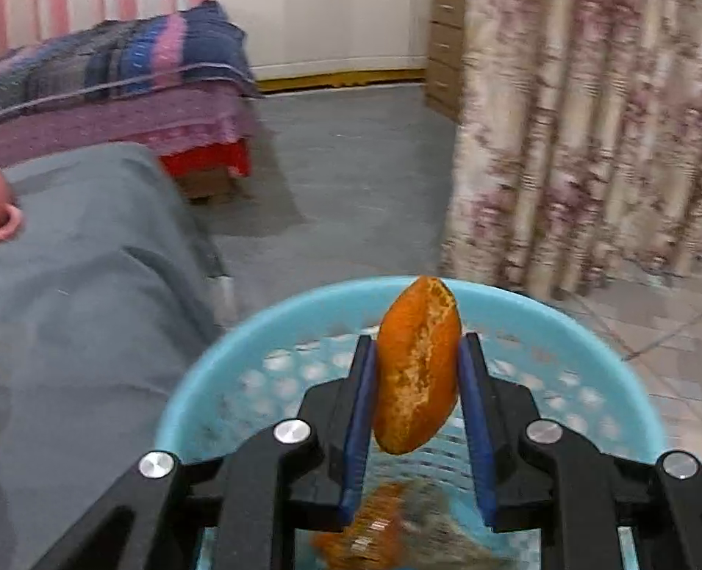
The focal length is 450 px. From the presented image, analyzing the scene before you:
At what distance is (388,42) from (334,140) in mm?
1125

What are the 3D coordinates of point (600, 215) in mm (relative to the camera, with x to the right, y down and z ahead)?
(525, -138, 845)

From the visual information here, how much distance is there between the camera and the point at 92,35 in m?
1.69

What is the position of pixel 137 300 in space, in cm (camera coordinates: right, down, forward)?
(-15.7, 1.5, 30.8)

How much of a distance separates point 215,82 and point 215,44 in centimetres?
15.3

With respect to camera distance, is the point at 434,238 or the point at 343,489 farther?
the point at 434,238

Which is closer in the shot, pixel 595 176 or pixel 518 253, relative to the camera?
pixel 595 176

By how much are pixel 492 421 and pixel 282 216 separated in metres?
1.34

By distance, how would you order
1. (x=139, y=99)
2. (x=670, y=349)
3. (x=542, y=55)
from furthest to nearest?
(x=139, y=99) > (x=670, y=349) > (x=542, y=55)

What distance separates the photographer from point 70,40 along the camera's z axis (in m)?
1.78

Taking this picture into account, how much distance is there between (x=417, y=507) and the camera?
14.11 inches

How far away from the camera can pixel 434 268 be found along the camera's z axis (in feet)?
3.80

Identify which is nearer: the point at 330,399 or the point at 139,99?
the point at 330,399

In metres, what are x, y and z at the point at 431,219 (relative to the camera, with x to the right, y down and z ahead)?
(0.244, -0.197, 1.349)

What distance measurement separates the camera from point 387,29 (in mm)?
2460

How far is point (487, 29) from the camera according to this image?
0.62m

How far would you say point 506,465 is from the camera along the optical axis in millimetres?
72

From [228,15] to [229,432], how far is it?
2553mm

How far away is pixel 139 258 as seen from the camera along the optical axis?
34.5cm

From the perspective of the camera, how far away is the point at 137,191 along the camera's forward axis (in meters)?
0.44

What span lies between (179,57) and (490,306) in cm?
118.6

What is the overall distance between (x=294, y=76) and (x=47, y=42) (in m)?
1.67

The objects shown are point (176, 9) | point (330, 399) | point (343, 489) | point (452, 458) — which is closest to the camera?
point (343, 489)
